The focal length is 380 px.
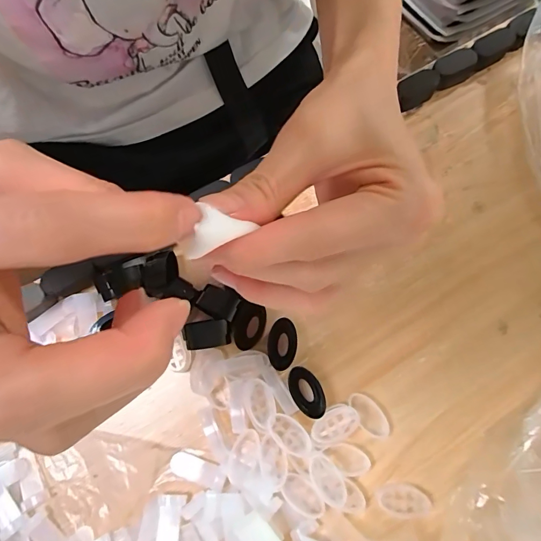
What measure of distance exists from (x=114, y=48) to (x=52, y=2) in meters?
0.042

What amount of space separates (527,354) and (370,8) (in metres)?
0.244

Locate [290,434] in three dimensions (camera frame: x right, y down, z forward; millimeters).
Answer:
(13, 108, 251)

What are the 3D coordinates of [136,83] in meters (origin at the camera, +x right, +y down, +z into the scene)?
(-0.116, -0.163, 0.328)

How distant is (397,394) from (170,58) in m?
0.291

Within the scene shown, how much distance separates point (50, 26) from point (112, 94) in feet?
0.408

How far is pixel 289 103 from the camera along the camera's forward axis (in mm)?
351

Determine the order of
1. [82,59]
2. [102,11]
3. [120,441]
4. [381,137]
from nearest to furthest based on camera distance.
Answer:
[381,137] → [102,11] → [82,59] → [120,441]

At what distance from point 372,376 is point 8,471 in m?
0.253

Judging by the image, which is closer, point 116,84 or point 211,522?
point 211,522

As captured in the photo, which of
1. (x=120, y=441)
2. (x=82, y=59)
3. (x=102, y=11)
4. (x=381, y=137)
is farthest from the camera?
(x=120, y=441)

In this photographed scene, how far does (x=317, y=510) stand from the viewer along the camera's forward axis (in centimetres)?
24.0

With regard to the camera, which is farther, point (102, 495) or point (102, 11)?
point (102, 495)

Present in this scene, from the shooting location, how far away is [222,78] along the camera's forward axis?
13.12 inches

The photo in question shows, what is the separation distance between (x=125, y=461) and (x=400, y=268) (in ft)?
0.756

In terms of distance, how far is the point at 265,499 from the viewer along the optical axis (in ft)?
0.787

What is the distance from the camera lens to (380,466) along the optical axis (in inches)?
9.88

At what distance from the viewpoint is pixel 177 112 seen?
13.67 inches

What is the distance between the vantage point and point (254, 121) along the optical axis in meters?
0.350

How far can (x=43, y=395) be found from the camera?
8.4cm

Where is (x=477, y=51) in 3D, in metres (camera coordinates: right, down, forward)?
(0.170, -0.179, 0.299)

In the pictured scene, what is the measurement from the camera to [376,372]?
0.881 feet

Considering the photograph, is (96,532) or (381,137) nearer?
(381,137)
